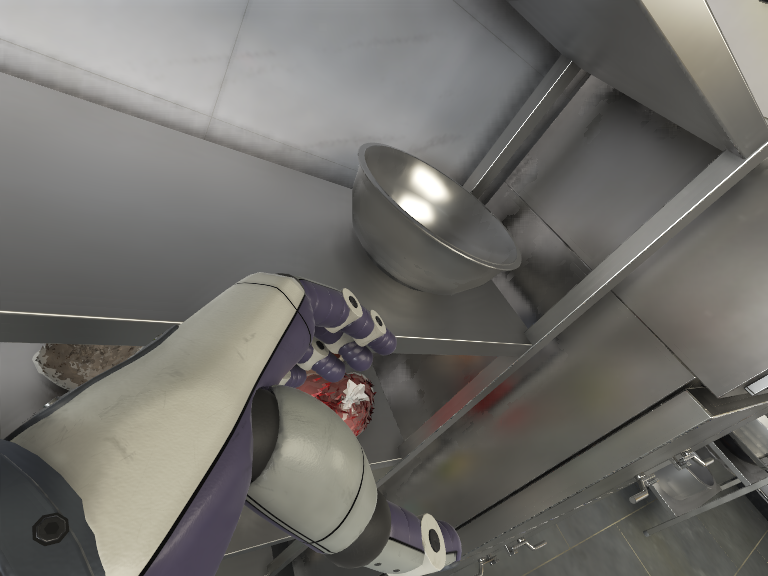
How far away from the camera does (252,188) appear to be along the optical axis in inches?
21.64

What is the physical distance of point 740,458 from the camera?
2.520m

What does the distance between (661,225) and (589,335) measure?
0.747 ft

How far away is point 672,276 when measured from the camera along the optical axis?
0.609 meters

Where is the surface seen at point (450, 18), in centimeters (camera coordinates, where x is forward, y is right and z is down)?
(60.4, 10.1, -41.0)

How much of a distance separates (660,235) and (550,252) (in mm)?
235

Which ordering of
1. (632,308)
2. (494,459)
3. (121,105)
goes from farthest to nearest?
(494,459) > (632,308) > (121,105)

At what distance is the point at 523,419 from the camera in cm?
77.1

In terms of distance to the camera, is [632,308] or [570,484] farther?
[570,484]

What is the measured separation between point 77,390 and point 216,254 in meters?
0.367

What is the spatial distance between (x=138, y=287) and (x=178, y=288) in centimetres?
3.2

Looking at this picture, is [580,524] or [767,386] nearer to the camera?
[767,386]

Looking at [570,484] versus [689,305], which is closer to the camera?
[689,305]

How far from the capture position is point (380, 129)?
2.284ft

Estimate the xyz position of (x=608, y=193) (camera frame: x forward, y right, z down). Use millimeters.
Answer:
(699, 395, -166)

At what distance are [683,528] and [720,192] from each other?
148.10 inches

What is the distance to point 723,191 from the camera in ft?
1.677

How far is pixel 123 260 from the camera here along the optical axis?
0.350 m

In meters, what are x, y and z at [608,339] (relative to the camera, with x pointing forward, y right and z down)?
(0.669, 0.379, 0.087)

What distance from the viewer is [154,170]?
463 millimetres

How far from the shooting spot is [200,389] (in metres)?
0.080

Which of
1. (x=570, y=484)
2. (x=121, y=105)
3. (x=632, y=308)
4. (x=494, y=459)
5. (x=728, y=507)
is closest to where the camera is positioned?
(x=121, y=105)

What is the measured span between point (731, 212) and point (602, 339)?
10.07 inches
